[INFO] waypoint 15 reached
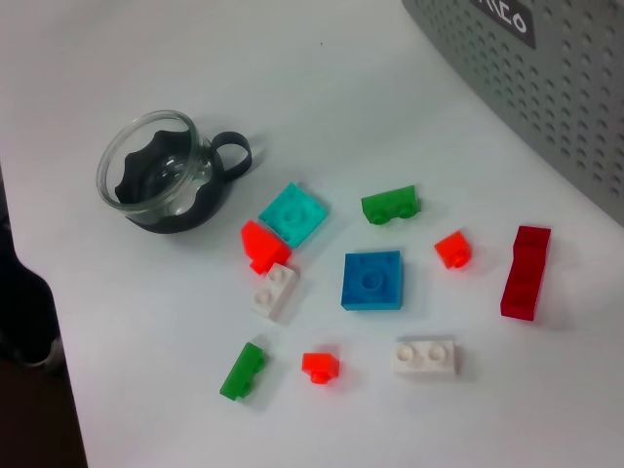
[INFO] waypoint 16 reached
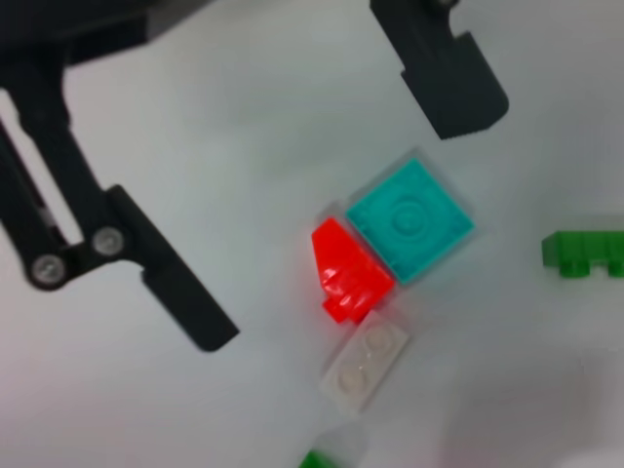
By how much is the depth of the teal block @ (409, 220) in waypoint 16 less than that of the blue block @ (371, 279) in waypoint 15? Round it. 0.13 m
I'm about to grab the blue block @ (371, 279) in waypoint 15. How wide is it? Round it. about 0.03 m
